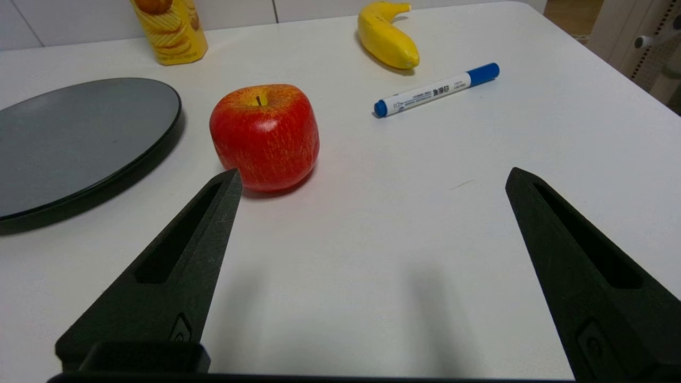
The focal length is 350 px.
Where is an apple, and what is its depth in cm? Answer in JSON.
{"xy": [265, 135], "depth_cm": 22.4}
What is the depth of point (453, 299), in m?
0.193
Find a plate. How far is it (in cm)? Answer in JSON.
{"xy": [74, 141], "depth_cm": 31.8}
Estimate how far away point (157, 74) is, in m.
0.451
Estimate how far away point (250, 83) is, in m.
0.405
